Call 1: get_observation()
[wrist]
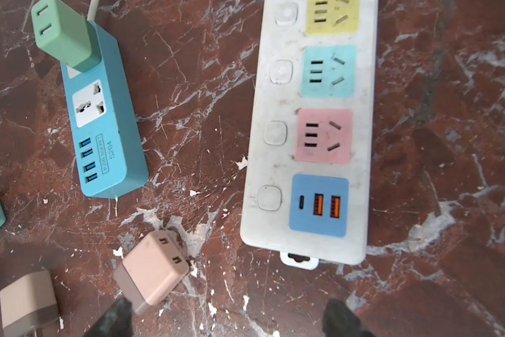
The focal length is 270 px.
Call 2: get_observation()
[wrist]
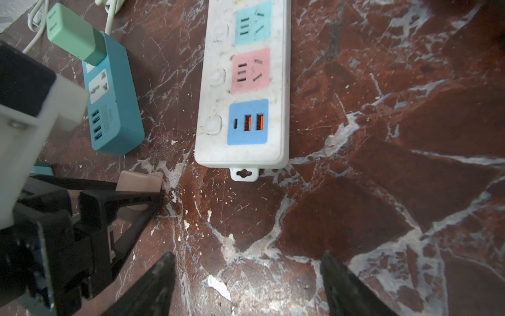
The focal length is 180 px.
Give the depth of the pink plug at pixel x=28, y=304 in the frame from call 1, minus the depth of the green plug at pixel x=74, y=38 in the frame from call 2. 1.7 inches
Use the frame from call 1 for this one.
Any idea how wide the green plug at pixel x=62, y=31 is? 1.7 inches
